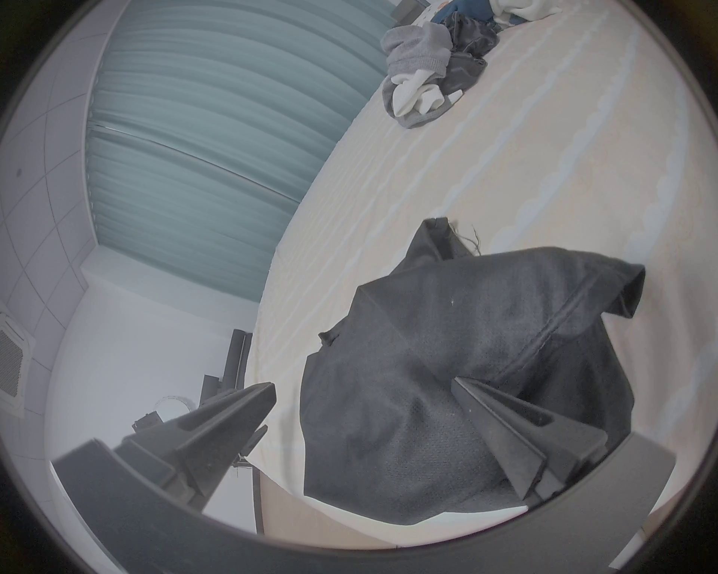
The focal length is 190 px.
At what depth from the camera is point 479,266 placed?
0.109 m

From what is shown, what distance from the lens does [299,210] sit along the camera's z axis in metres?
1.156

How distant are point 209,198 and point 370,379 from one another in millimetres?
1995

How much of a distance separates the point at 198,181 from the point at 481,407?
6.758 ft

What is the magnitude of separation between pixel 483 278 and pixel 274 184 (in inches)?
68.40

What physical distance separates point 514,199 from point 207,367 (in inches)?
110.43

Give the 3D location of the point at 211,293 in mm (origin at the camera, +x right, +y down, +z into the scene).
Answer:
(-1911, 77, 2149)

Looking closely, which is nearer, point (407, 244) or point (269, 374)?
point (407, 244)

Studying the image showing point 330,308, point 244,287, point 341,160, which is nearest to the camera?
point 330,308

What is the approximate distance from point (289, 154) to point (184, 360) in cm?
247.0

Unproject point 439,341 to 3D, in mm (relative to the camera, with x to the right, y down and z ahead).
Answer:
(52, 34, 115)

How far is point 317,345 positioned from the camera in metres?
0.311

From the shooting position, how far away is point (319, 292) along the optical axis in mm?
376

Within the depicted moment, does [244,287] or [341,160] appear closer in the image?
[341,160]

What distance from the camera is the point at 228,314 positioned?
2.163 metres

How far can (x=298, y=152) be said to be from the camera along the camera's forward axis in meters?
1.252

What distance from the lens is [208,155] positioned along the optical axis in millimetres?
1099

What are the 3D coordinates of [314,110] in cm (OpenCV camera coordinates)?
(-30.9, -123.2, 103.8)

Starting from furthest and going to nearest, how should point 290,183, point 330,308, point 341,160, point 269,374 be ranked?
1. point 290,183
2. point 341,160
3. point 269,374
4. point 330,308

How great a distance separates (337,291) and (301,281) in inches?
9.42

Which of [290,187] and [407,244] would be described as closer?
[407,244]

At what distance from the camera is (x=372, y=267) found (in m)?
0.251

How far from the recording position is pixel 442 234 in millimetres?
151
